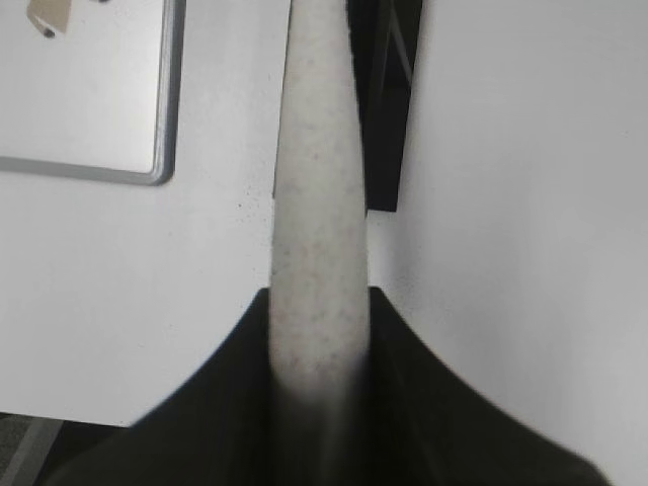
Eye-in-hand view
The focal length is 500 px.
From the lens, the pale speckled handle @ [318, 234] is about 9 cm away.
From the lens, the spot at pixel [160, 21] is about 30 cm away.
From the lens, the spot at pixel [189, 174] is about 32 cm away.
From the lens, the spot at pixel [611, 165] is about 32 cm away.
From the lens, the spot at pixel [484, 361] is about 33 cm away.
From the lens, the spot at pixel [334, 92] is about 10 cm away.
